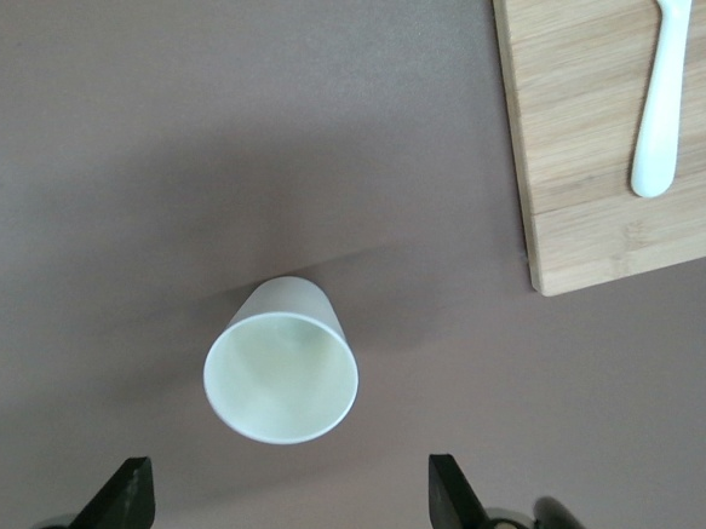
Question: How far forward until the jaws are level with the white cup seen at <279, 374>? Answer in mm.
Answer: around 126 mm

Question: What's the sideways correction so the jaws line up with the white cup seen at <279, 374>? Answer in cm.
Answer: 1.4 cm to the left

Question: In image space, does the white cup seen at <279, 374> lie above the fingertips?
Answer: yes

